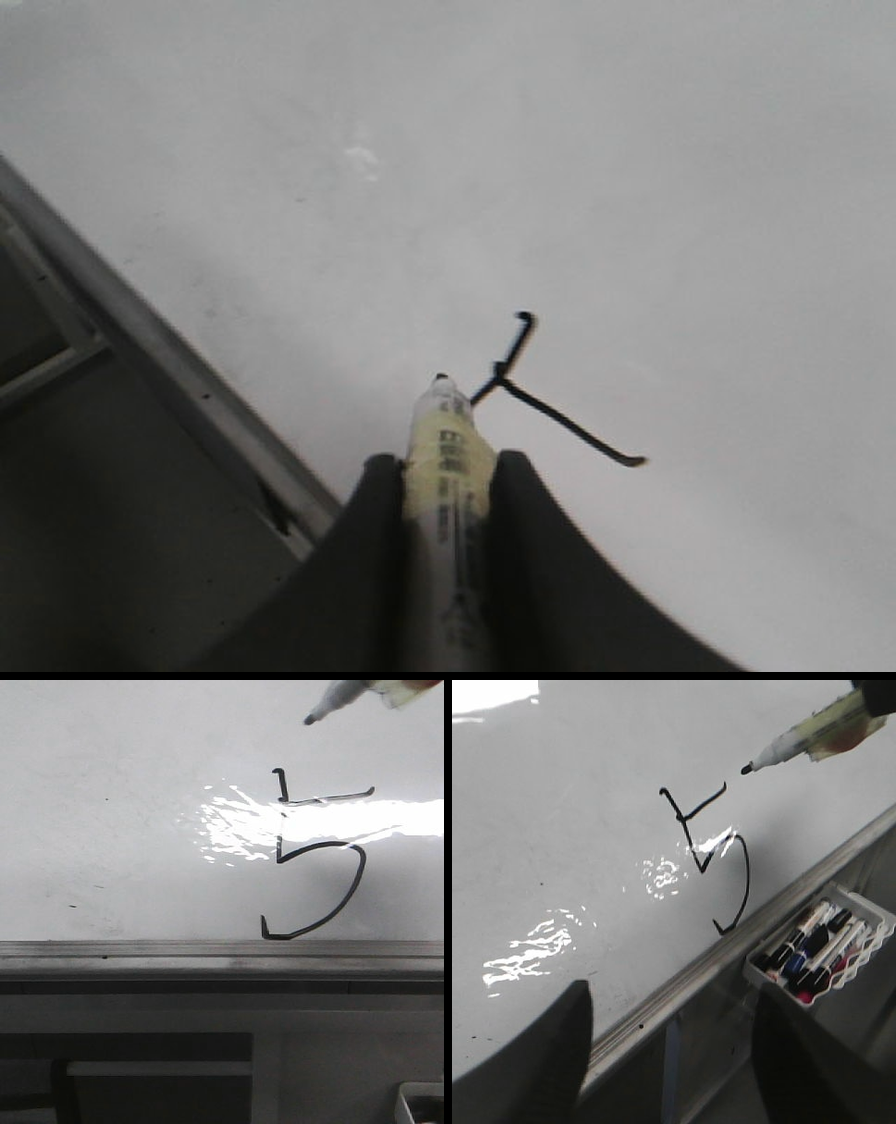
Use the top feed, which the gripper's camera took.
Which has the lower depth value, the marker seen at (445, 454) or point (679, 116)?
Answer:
The marker seen at (445, 454)
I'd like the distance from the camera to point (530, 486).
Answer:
100 mm
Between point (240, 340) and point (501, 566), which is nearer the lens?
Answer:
Point (501, 566)
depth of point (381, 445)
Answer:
283 mm
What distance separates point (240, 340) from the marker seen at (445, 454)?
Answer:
208 mm
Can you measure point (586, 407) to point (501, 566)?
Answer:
158 mm
